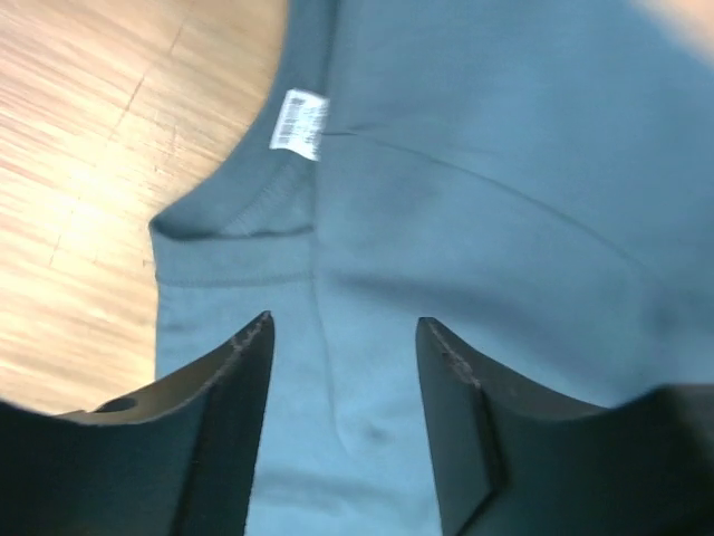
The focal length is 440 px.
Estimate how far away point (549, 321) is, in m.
0.246
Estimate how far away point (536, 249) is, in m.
0.229
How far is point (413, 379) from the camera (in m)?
0.252
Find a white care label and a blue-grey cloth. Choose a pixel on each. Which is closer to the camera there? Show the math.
White care label: pixel (304, 112), depth ≈ 19.0 cm
Blue-grey cloth: pixel (509, 187), depth ≈ 21.5 cm
Compare the depths: 19.0 < 21.5
Closer to the camera: white care label
